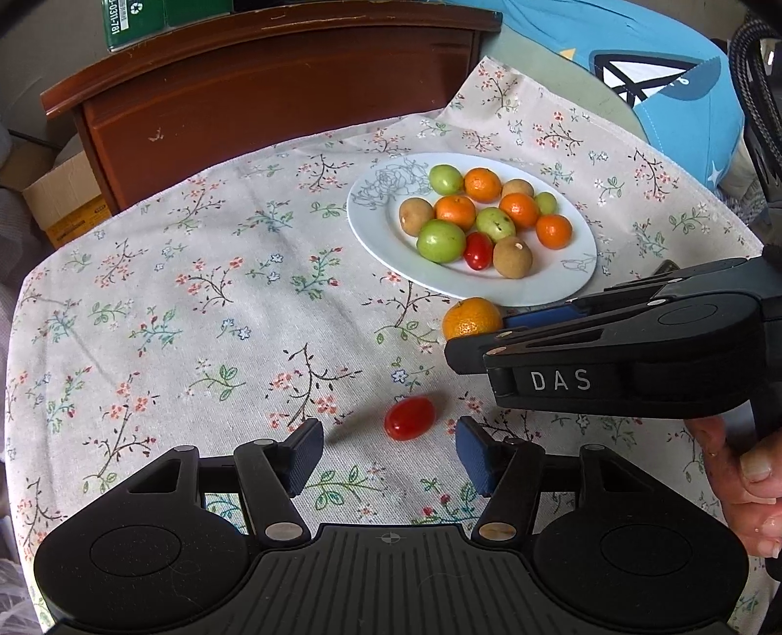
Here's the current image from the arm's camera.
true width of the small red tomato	0.027 m
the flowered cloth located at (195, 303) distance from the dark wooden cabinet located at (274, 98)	0.222 m
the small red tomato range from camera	0.170 m
